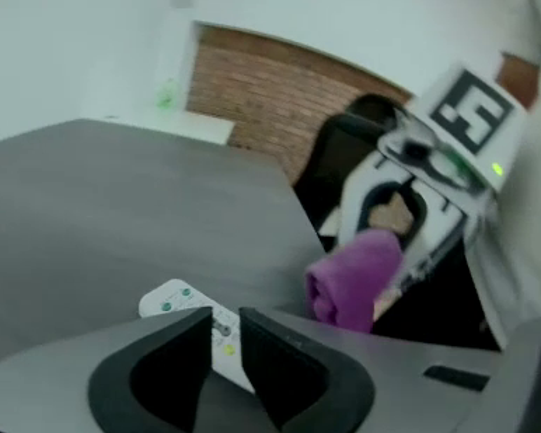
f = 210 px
Distance of point (49,262) from the lens?
1. 2.7 in
2. 5.3 in
Answer: 2
How far apart, point to point, are the remote at pixel (173,301) and the bunched purple cloth at pixel (355,279)?
1. 1.4 in
2. 2.1 in
3. 5.3 in
4. 3.4 in
Answer: 3
Who's farther from the camera here, point (258,55) or the bunched purple cloth at pixel (355,279)?
1. point (258,55)
2. the bunched purple cloth at pixel (355,279)
Answer: 1
Which one's further back, the remote at pixel (173,301) or point (241,231)?
1. the remote at pixel (173,301)
2. point (241,231)
Answer: 2
Does the camera see point (344,160) at a greater distance than point (139,70)?
1. Yes
2. No
Answer: 2
